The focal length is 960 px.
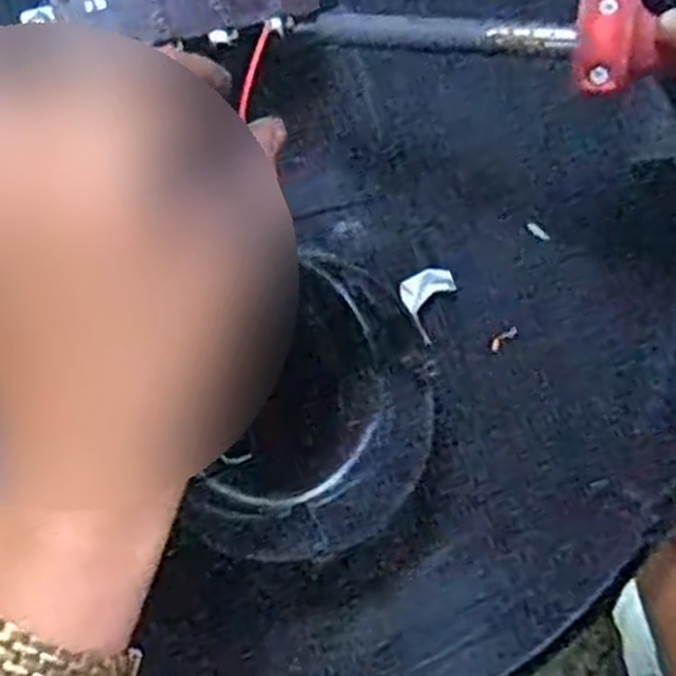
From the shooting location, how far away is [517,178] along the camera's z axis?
1.107ft

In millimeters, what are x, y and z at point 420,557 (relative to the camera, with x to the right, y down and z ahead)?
(28, 75, 342)

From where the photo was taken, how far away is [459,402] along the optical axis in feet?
1.143

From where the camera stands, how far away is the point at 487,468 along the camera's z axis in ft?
1.135

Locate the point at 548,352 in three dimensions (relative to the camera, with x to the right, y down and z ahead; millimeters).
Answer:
(72, 4, 343)

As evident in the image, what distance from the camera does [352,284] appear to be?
0.346 meters

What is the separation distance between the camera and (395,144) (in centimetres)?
33.8

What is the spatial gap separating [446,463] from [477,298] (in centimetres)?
5.9

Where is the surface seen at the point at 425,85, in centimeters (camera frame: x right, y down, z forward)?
(3.0, -8.8, 33.2)

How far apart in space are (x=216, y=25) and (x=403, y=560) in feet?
0.626

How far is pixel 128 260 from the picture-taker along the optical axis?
23.9 centimetres

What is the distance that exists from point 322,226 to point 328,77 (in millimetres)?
53

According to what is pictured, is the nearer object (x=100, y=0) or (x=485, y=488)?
(x=100, y=0)

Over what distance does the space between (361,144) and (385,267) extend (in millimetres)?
45

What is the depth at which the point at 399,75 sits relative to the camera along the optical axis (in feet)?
1.088

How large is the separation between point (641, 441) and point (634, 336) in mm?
35

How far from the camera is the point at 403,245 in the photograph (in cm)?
34.5

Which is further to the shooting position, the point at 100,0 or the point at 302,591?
the point at 302,591

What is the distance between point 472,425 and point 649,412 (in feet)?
0.191

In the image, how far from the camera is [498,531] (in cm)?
34.3
